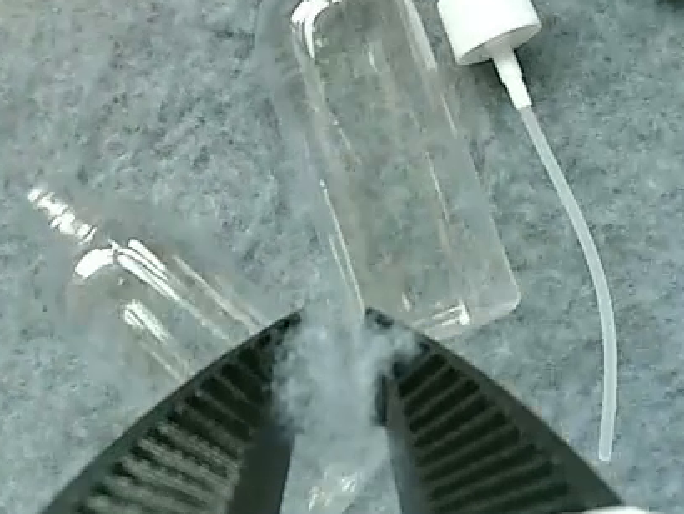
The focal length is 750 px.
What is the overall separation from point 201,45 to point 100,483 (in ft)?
0.488

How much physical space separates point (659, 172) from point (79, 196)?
0.163 meters

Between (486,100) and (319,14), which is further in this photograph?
(486,100)

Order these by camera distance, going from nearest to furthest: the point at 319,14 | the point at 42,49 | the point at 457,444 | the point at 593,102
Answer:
1. the point at 457,444
2. the point at 319,14
3. the point at 593,102
4. the point at 42,49

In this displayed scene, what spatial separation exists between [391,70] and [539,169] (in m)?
0.049

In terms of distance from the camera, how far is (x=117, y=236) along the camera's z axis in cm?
22.1

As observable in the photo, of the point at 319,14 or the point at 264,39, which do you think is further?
the point at 264,39

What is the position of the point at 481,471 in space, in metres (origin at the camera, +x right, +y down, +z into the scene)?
(0.018, 0.027, 0.096)

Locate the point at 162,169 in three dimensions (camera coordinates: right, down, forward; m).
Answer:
(-0.052, -0.025, 0.218)

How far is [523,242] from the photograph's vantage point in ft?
0.662

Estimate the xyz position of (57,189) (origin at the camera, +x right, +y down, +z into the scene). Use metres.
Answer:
(-0.084, -0.020, 0.223)

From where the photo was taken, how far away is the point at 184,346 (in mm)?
219

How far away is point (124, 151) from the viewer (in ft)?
0.720

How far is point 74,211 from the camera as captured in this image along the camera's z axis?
0.223m

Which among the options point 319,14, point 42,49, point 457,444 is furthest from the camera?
point 42,49

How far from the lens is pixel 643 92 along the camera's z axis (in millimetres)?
197

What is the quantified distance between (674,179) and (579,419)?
0.068m

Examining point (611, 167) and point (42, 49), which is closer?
point (611, 167)

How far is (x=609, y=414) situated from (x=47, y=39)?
0.192 metres

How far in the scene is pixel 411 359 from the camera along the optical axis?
12.5 centimetres

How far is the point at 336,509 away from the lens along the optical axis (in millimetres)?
214

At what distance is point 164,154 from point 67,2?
0.179ft

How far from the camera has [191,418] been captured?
0.109 meters
